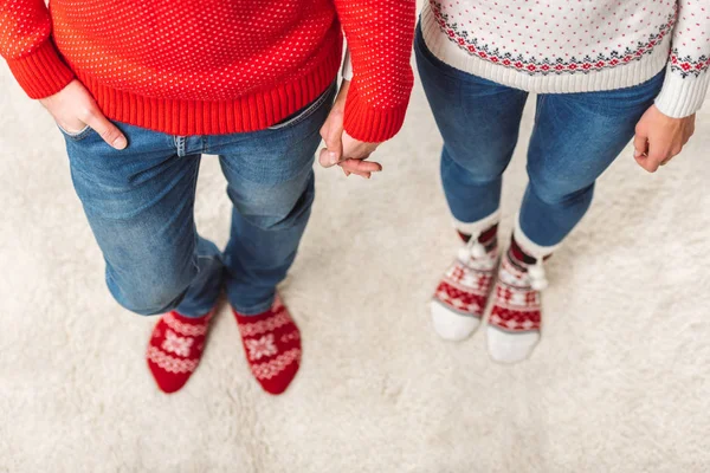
Input: Camera-to-red knitted sock @ (271, 347) range?
Output: 2.17 meters.
Input: What's the red knitted sock @ (271, 347)'s width?
Output: 0.11 meters.
Input: Roughly how long would you say the red and white sock @ (517, 300) is?
Output: 0.26 meters.
Input: How much is the width of the red and white sock @ (517, 300)?
Output: 0.09 meters.
